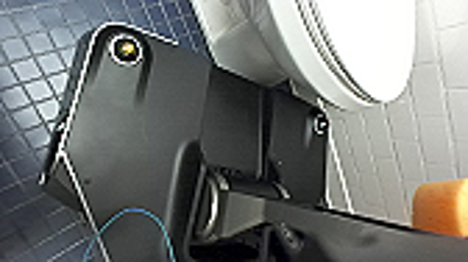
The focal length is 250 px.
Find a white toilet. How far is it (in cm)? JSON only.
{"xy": [332, 43], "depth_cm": 45.7}
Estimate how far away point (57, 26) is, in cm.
61.9
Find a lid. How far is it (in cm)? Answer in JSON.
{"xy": [360, 29], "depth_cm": 48.5}
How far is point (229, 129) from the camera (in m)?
0.584
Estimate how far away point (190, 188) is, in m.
0.449
